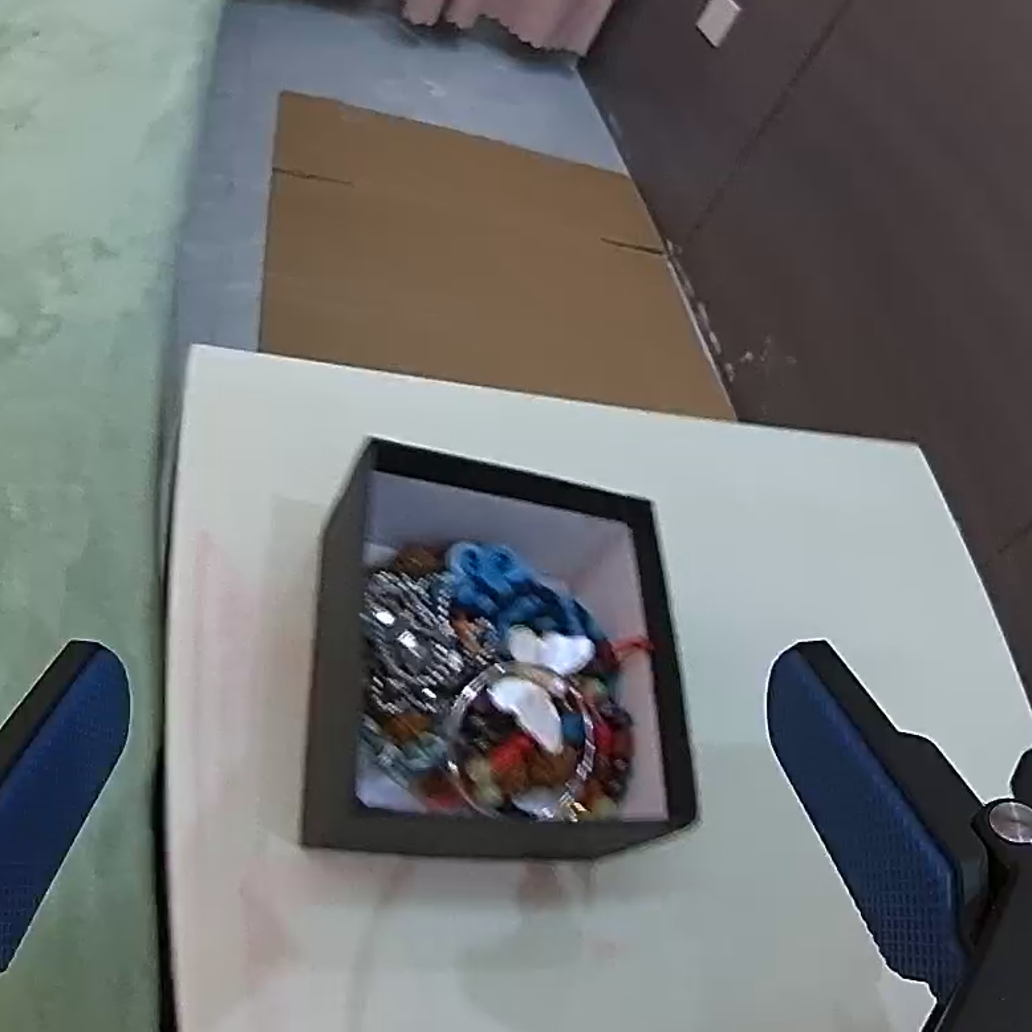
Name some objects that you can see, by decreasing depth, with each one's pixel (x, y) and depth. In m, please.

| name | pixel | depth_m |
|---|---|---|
| flattened brown cardboard | [394, 244] | 1.131 |
| black open box | [604, 545] | 0.281 |
| blue scrunchie | [494, 584] | 0.265 |

